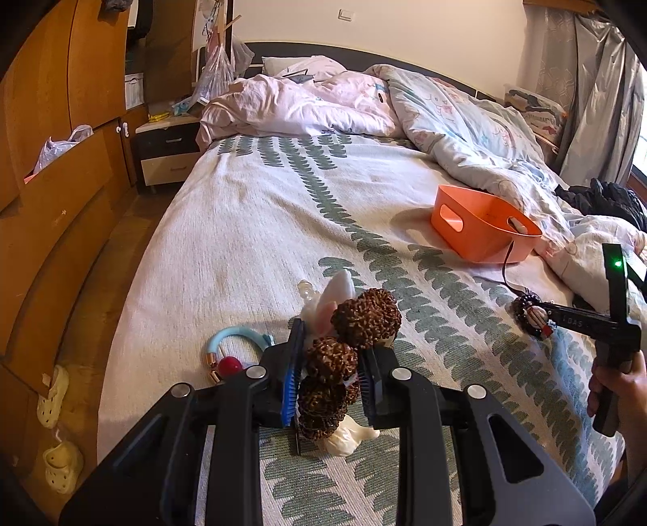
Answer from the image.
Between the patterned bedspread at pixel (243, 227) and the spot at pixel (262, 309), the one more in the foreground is the spot at pixel (262, 309).
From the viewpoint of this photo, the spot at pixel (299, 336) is 10.6 cm away.
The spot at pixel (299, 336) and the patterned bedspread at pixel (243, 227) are 25.1 cm apart.
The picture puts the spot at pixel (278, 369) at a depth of 8.1 cm.
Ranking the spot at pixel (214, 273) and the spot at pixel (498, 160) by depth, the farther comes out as the spot at pixel (498, 160).
